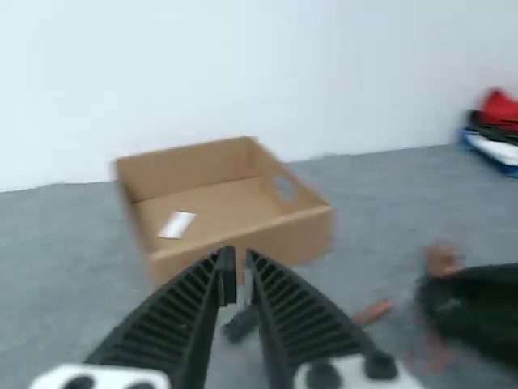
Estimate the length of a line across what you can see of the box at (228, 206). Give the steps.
True size ~ 22.0 cm
Edge pixels: (133, 223), (317, 192)
Apparent size = sqrt((317 - 133)**2 + (223 - 192)**2) = 187 px
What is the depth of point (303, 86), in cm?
54.5
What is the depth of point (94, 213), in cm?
44.9
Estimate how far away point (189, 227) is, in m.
0.433
